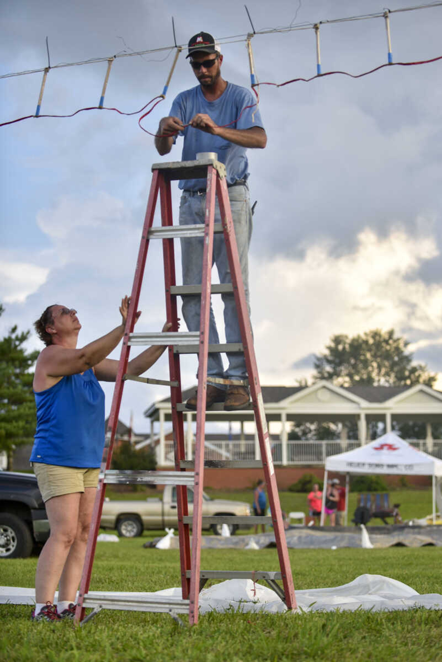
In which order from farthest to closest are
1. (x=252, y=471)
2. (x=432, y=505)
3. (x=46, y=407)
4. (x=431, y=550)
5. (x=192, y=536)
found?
1. (x=252, y=471)
2. (x=432, y=505)
3. (x=431, y=550)
4. (x=46, y=407)
5. (x=192, y=536)

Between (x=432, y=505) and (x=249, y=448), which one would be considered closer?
(x=432, y=505)

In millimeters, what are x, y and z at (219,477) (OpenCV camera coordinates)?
(-86, 7562, 39438)

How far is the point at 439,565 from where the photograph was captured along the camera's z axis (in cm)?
1031

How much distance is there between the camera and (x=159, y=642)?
3.28 meters

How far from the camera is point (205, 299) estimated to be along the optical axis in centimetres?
394

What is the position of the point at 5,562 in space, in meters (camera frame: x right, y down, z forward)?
(-2.86, 3.07, 10.13)

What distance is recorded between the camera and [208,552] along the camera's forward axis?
15.5m

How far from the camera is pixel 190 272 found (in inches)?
183

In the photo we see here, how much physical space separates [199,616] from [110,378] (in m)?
1.66

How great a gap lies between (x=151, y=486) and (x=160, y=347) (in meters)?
36.5

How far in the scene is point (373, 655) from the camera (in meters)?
3.11

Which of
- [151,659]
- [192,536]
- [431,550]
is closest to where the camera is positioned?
[151,659]

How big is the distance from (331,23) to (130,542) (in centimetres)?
1743

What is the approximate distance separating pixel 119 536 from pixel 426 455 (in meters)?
9.81

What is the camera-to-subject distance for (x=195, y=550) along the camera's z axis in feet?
11.8

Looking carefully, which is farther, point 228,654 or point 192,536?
point 192,536

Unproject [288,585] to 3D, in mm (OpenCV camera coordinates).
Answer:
(373, 1400, 4199)

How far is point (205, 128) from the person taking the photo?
4.18 meters

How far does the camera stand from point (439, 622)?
12.6 ft

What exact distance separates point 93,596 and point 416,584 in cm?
420

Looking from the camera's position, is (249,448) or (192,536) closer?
(192,536)

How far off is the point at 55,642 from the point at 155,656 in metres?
0.59
